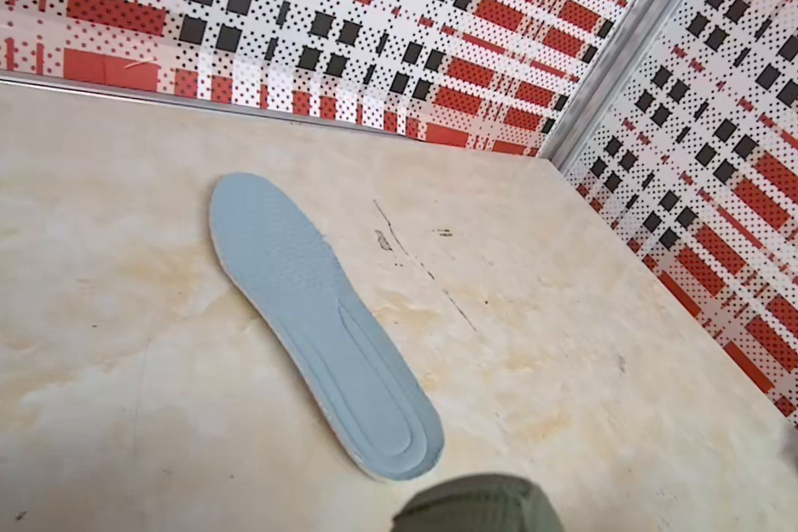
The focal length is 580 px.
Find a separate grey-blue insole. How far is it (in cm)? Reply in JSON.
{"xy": [277, 257], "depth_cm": 37.4}
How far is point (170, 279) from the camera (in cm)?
32.6
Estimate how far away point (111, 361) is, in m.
0.274
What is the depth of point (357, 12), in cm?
54.4
